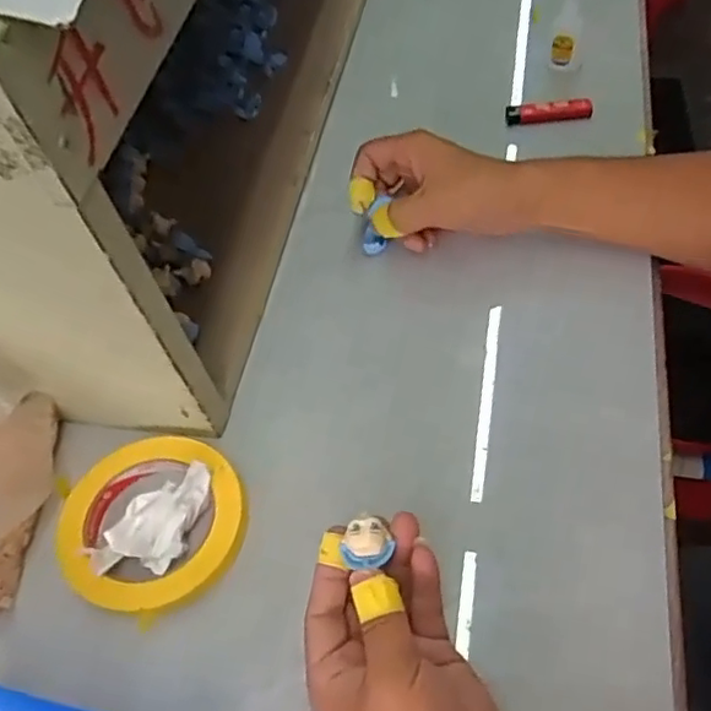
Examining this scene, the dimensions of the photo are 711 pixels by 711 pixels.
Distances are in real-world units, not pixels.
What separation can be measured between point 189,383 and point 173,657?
0.159 metres

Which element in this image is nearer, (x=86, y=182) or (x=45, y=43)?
(x=45, y=43)

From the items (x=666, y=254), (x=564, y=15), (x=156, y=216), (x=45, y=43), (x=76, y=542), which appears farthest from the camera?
(x=564, y=15)

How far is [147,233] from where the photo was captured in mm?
561

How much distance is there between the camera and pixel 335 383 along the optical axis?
0.510 metres

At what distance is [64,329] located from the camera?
416mm

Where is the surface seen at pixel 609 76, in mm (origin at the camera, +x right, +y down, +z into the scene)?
(250, -271, 664)

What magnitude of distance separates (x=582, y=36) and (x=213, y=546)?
54.9cm

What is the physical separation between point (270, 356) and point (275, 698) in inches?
9.37

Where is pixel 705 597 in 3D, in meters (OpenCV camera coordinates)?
(0.277, 0.192, 0.508)

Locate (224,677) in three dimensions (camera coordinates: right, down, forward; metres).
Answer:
(-0.072, 0.184, 0.402)

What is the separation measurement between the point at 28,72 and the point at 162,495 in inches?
9.67

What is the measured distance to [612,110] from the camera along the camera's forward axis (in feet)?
2.264

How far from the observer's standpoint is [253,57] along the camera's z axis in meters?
0.690

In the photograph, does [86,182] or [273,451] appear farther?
[273,451]

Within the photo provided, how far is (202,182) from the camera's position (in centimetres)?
62.0

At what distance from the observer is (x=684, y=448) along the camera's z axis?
71.0cm

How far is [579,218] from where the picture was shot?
0.509 m

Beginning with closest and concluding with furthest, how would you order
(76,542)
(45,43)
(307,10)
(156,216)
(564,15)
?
(45,43) → (76,542) → (156,216) → (564,15) → (307,10)

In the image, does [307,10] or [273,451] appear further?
[307,10]

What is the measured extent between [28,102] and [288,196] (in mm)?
326

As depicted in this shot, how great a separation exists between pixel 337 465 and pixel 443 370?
10.4 centimetres

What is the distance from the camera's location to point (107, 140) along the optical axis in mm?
336
